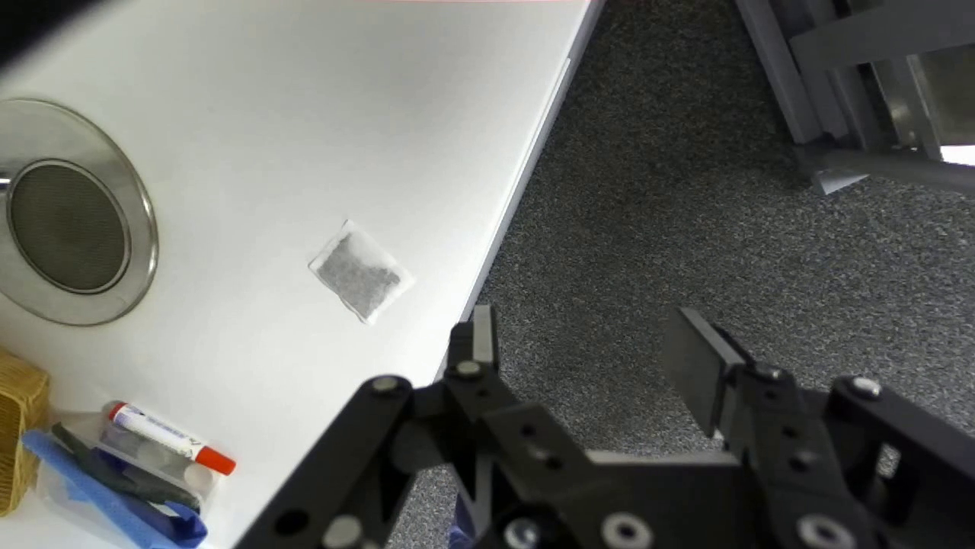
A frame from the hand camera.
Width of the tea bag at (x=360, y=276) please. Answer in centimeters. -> 7.7 centimeters.
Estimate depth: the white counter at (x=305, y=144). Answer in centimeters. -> 46.8 centimeters.
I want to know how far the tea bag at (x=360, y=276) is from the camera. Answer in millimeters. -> 495 millimeters.
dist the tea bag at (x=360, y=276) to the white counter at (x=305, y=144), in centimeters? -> 12.1 centimeters.
